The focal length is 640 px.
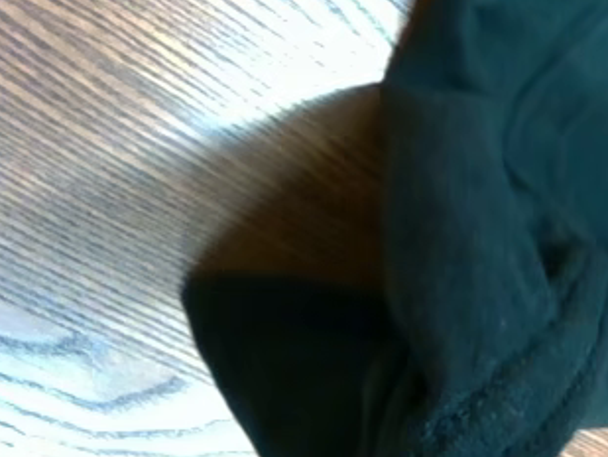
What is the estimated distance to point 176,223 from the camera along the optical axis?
0.788ft

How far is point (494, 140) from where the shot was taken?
9.41 inches

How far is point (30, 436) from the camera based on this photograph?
0.244 m

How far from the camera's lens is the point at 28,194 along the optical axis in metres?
0.231

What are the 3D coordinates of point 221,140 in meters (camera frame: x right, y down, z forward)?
(-0.029, -0.031, 0.238)

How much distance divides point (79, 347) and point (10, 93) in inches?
3.51

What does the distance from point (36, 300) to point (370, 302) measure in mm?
118

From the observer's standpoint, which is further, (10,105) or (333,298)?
(333,298)

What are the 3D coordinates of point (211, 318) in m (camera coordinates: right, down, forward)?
(-0.033, 0.033, 0.241)

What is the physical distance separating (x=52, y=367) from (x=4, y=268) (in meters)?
0.038

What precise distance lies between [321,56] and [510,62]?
7.5 centimetres

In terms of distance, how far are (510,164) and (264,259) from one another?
0.105 m

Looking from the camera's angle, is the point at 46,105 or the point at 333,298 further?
the point at 333,298

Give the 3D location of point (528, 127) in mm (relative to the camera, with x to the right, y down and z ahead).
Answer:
(91, -42, 251)

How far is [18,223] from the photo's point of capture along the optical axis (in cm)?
23.2

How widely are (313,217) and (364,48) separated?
0.219ft

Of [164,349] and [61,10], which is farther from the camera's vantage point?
[164,349]

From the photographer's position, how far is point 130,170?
235mm

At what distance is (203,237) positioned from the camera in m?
0.242

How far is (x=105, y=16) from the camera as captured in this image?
0.226 m

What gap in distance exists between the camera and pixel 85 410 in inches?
9.68
